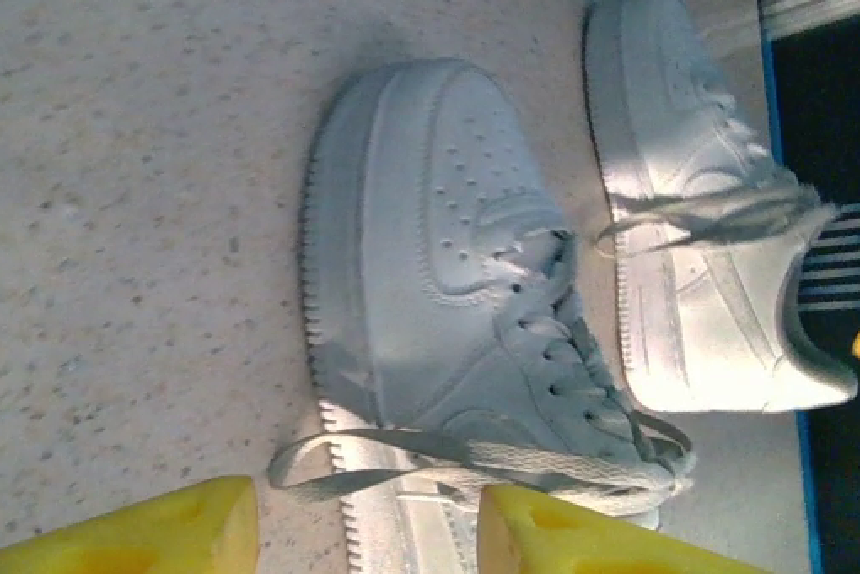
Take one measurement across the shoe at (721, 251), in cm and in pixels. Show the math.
Actual span ≈ 24.0 cm
Edge pixels: (697, 33), (739, 410)
Span in pixels = √((739 − 697)² + (410 − 33)²) = 379 px
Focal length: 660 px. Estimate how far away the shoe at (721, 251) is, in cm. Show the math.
Depth = focal length × actual span ÷ span in pixels = 660 × 24.0 ÷ 379 = 41.8 cm
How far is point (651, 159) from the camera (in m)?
0.405
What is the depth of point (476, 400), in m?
0.224
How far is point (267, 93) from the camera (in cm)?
25.0
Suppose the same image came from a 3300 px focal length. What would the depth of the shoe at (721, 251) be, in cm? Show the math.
Depth = focal length × actual span ÷ span in pixels = 3300 × 24.0 ÷ 379 = 209.0 cm
